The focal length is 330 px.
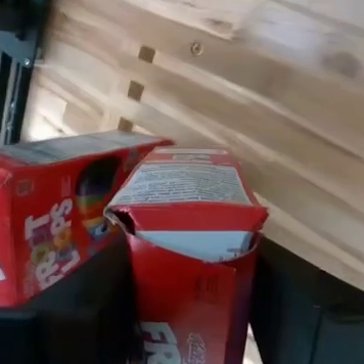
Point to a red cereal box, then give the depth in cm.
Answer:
(186, 255), 7.3 cm

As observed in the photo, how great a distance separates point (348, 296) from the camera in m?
0.064

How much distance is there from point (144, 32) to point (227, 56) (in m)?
0.113

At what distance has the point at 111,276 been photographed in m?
0.068

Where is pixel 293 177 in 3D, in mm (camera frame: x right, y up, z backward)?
(114, 5, -350)

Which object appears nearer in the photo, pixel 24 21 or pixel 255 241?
pixel 255 241

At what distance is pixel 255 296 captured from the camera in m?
0.087

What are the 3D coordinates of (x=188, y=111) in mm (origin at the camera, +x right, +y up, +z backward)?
(7, 84, -392)

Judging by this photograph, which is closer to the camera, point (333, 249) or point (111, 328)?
point (111, 328)

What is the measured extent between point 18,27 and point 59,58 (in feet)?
0.245

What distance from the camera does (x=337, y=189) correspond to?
33.0 centimetres

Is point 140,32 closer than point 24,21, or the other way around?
point 140,32

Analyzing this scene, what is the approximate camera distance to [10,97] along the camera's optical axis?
21.32 inches

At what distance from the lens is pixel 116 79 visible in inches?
17.10

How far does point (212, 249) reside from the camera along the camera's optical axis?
72mm

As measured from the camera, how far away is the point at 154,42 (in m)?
0.393

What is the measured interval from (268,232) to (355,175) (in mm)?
107

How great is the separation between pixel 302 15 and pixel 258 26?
0.132ft
